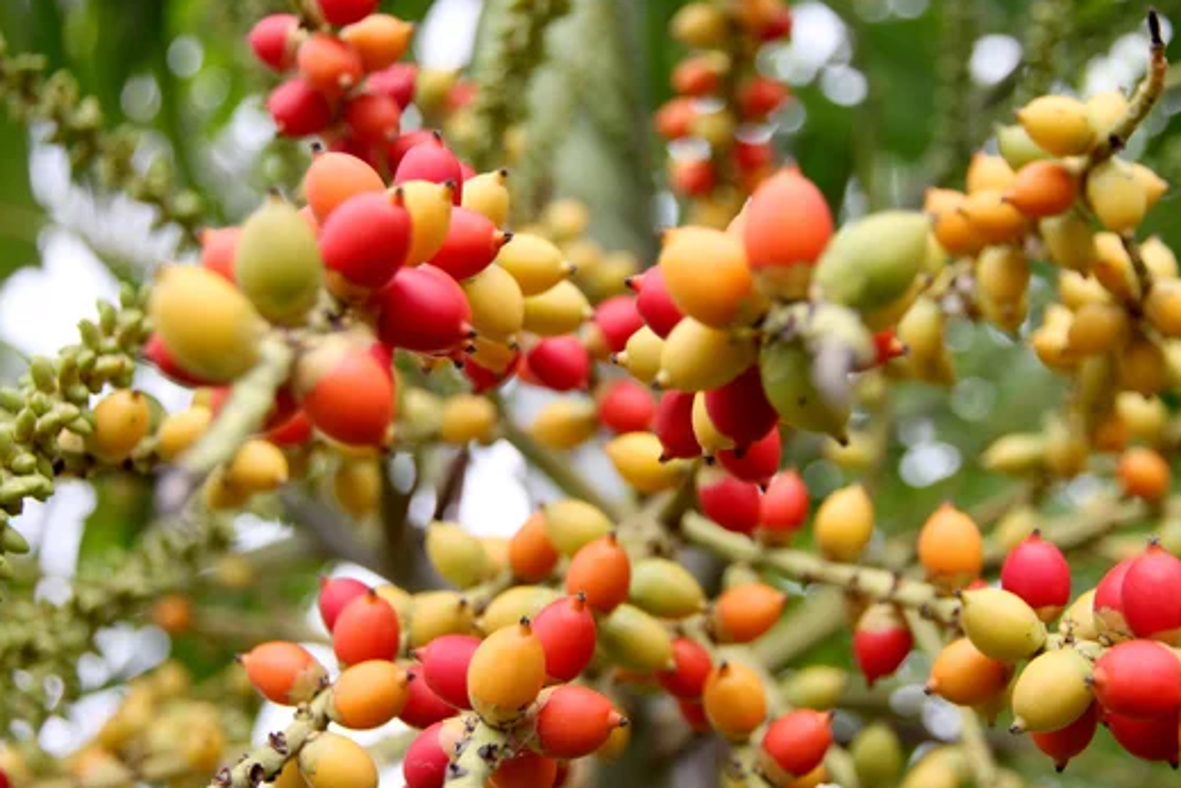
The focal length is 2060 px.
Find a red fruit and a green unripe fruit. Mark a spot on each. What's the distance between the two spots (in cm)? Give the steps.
Red fruit: at (353, 398), depth ≈ 31.1 cm
Green unripe fruit: at (278, 262), depth ≈ 31.1 cm
Difference in the image plane ≈ 2.3 cm
Depth difference = 31.1 − 31.1 = 0.0 cm
Distance = √(difference in the image plane² + depth difference²) = √(2.3² + 0.0²) = 2.3 cm
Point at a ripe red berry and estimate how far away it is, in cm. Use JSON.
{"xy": [1159, 598], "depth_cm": 36.3}
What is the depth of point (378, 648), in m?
0.39
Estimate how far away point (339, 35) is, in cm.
44.5
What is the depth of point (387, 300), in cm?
33.1
